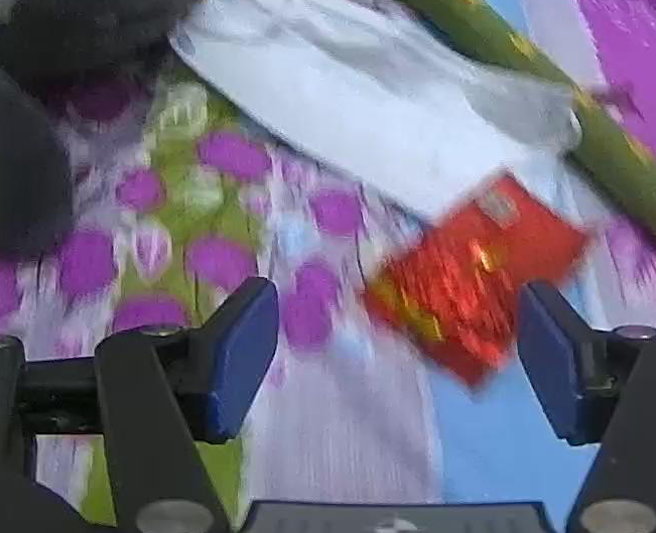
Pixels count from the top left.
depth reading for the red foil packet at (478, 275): 26 cm.
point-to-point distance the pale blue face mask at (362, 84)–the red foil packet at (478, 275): 11 cm.
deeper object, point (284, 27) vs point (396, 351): Point (284, 27).
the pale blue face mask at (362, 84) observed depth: 32 cm.
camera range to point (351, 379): 24 cm.
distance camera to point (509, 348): 26 cm.
